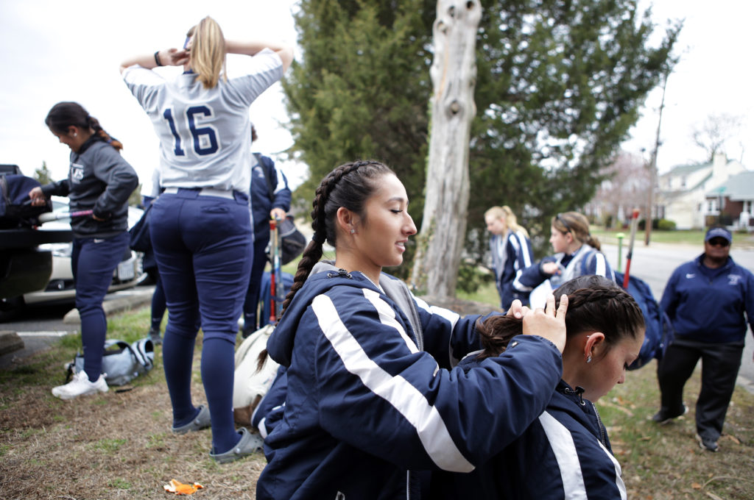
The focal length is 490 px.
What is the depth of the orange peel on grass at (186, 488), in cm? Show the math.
Edges: (164, 485), (198, 490)
True size ≈ 15.3 cm
Apparent size = √((198 − 164)² + (490 − 485)²) = 34 px
Distance = focal length × true size / apparent size = 490 × 15.3 / 34 = 220.5 cm
